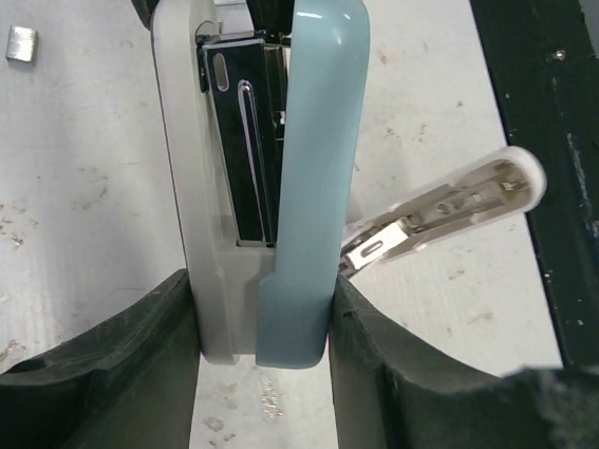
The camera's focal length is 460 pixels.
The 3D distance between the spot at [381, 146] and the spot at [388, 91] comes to 4.3cm.
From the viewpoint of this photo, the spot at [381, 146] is 31.6cm away.
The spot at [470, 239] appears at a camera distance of 33.1cm.
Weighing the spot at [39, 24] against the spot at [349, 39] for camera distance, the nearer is the spot at [349, 39].
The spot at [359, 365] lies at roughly 8.5cm from the camera.
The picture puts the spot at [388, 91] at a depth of 32.7cm.
